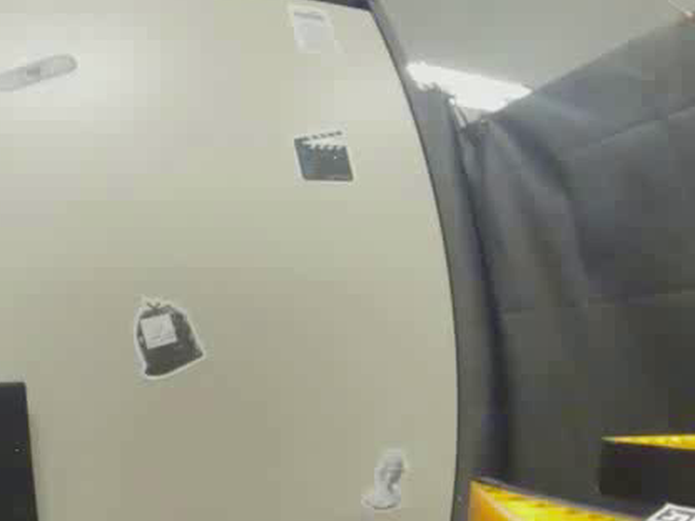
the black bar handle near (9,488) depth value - 9 in
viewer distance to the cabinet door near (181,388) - 12 in
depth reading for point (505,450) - 51 in
